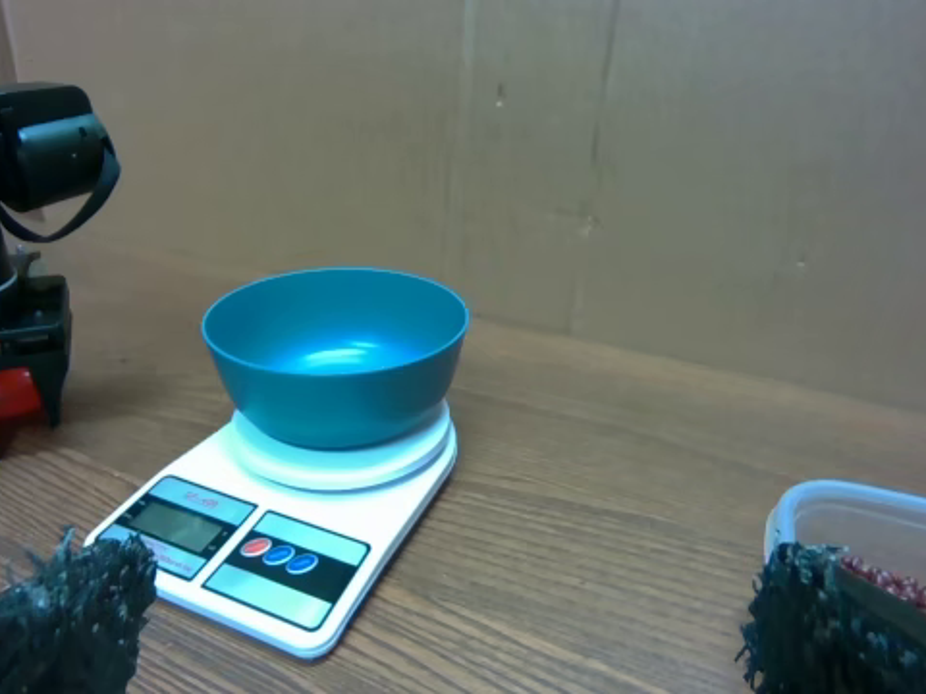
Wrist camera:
will need to grip the bright blue bowl, how wide is it
[A] 0.076 m [B] 0.043 m [C] 0.136 m
Answer:
[C] 0.136 m
Estimate, in the real 3D scene, the distance from the bright blue bowl located at (x=334, y=340) to the white scale located at (x=274, y=521).
[A] 0.091 m [B] 0.169 m
Answer:
[B] 0.169 m
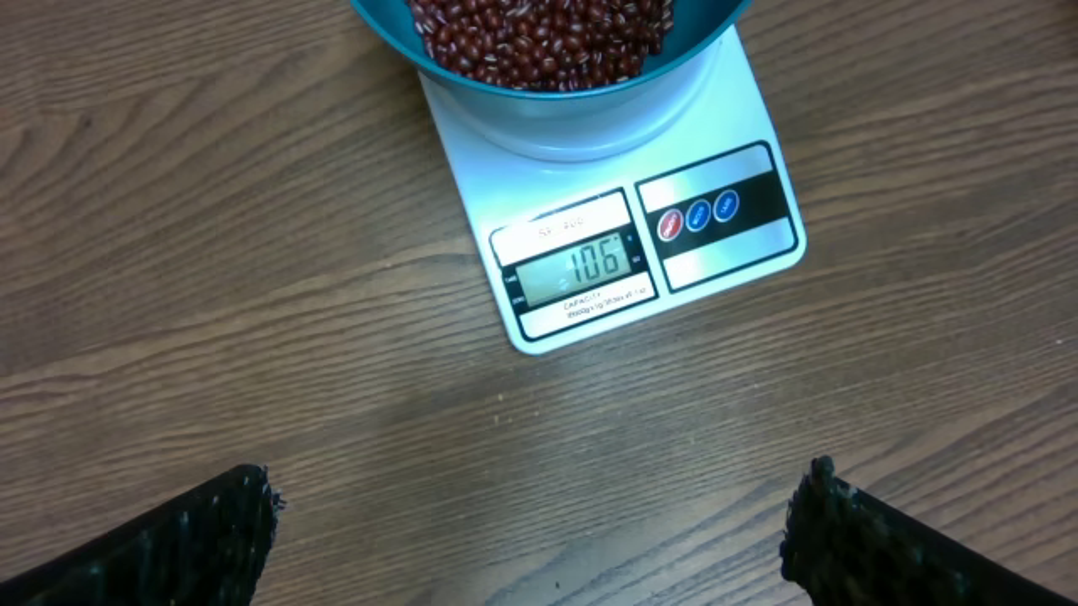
will need to grip the display located at (x=590, y=263), how wide is it
[A] 0.042 m [B] 0.021 m
Answer:
[B] 0.021 m
Estimate, in the real 3D scene, the distance from the display located at (x=590, y=263) to the white scale located at (x=619, y=234). I need it in m.
Answer:
0.019 m
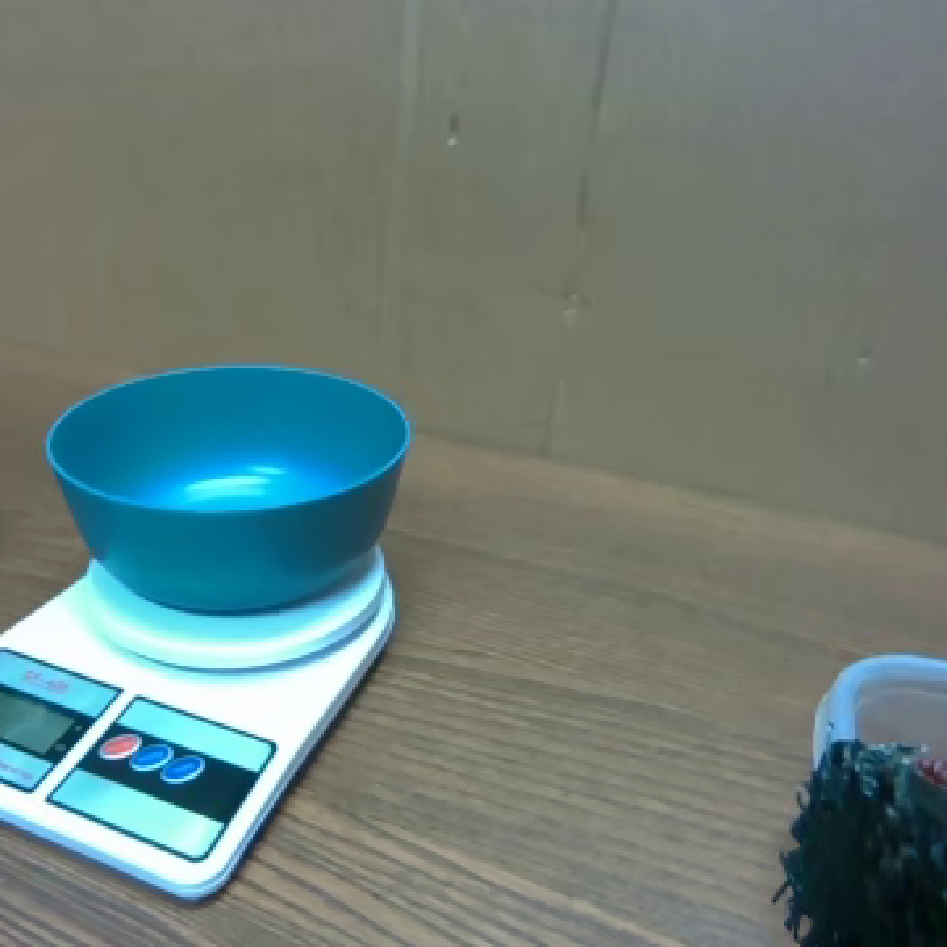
Estimate, in the real 3D scene, the distance from the white scale located at (x=145, y=711) to the bright blue bowl located at (x=227, y=464).
[A] 0.169 m [B] 0.079 m
Answer:
[A] 0.169 m
